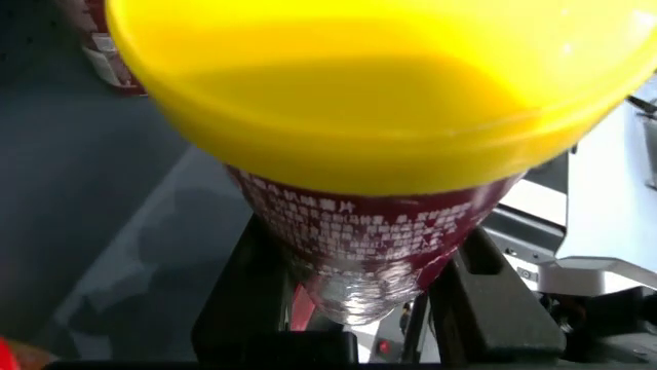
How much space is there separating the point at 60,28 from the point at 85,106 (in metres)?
0.09

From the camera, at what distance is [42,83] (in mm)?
270

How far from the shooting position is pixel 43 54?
281 millimetres

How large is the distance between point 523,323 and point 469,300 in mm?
11

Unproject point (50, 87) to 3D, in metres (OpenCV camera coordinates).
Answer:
(-0.224, -0.083, 0.269)

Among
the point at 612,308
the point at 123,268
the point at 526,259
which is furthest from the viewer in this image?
the point at 526,259

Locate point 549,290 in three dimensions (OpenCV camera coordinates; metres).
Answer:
(0.256, 0.115, 0.385)

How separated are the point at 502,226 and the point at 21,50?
544mm

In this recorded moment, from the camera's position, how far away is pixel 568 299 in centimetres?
36.4

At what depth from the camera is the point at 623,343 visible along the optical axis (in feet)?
0.97

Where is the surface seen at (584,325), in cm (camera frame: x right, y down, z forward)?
(24.8, 13.0, 32.2)

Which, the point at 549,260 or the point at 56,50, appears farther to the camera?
the point at 549,260

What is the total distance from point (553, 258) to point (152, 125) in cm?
48.9

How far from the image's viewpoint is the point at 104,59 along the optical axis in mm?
245

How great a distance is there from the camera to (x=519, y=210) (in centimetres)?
44.2

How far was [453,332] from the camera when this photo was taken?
0.08 metres

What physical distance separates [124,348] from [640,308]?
0.39m

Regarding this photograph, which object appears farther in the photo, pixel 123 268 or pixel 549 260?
pixel 549 260

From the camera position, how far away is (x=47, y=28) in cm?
28.9

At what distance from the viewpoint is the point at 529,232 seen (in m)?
0.44

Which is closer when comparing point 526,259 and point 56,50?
point 56,50

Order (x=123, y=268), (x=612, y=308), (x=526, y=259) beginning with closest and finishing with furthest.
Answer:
(x=123, y=268)
(x=612, y=308)
(x=526, y=259)

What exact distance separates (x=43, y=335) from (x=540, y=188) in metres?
0.54
